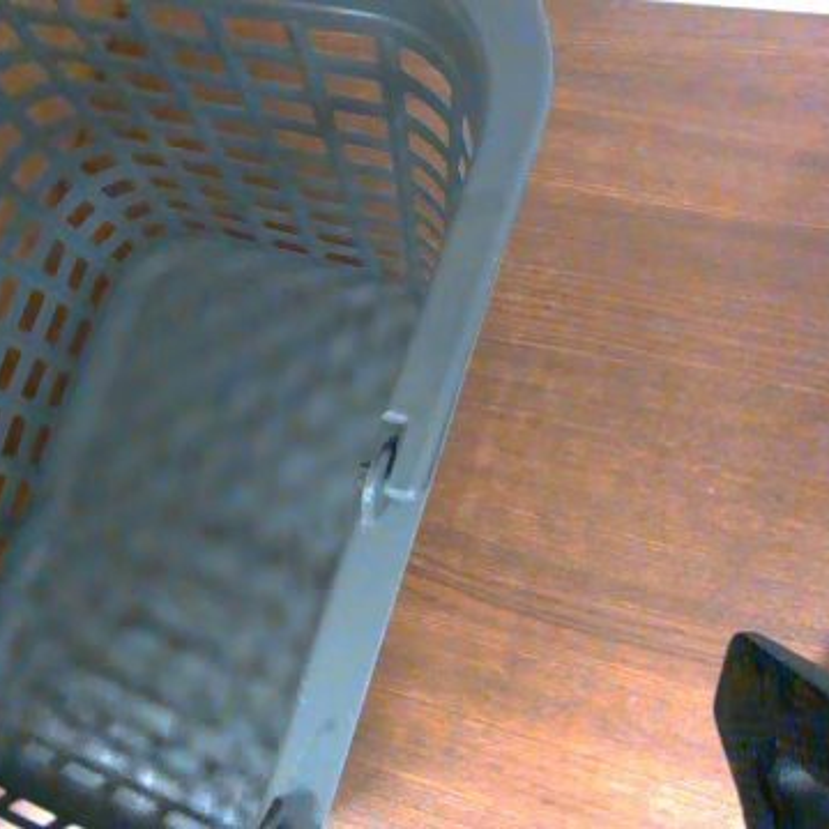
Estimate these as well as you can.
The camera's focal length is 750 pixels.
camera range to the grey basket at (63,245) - 452 mm
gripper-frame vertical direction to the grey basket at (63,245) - Down
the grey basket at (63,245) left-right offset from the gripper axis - Left by 176 mm
